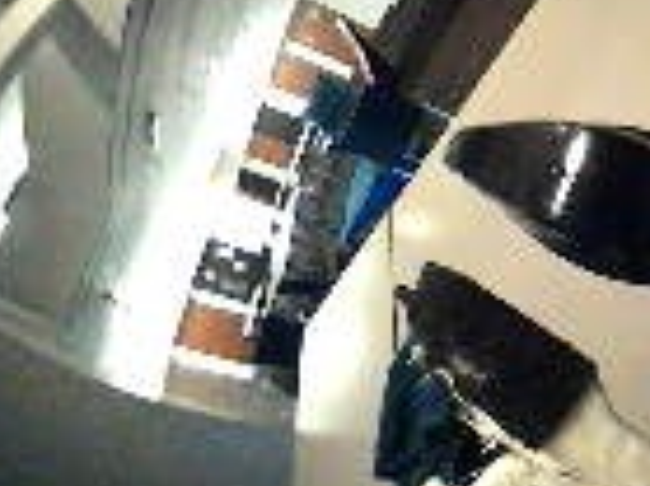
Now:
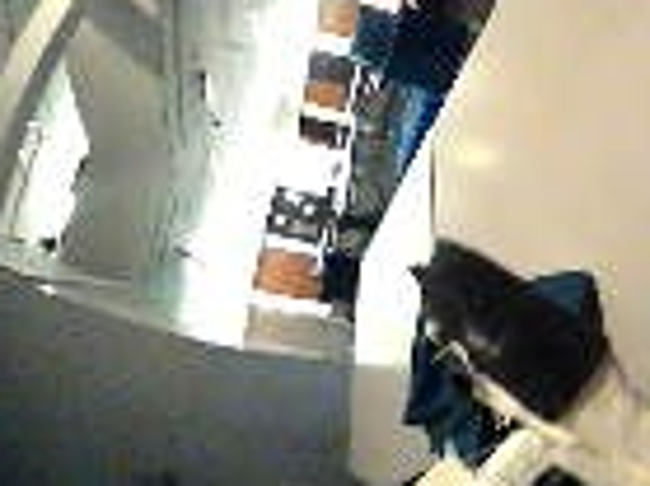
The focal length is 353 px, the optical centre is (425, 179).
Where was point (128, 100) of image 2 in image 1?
[75, 127]
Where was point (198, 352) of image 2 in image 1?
[121, 403]
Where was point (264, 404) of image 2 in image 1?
[193, 463]
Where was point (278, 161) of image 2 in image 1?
[213, 212]
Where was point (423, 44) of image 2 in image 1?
[383, 115]
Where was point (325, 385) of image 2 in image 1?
[256, 449]
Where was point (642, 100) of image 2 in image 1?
hidden
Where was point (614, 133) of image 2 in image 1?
hidden
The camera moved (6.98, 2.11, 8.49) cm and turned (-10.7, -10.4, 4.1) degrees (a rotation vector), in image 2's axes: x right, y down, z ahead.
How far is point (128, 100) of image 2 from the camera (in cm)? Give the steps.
In image 1: (75, 127)
Lens distortion: too large to triangulate
Estimated depth ≈ 312.0 cm
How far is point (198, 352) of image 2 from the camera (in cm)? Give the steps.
In image 1: (121, 403)
Lens distortion: too large to triangulate
Estimated depth ≈ 179.2 cm
